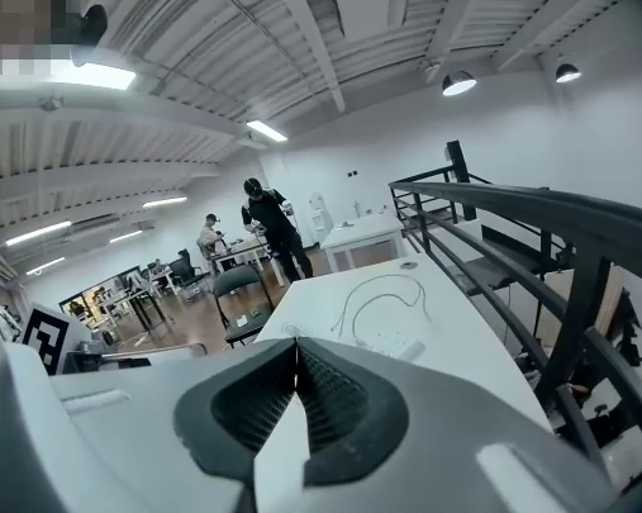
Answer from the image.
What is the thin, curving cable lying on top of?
the white table
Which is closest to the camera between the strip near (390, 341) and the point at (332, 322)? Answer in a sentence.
The strip near (390, 341) is closer.
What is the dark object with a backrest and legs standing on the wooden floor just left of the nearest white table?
It is a chair.
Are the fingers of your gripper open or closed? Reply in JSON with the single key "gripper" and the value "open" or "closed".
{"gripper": "closed"}
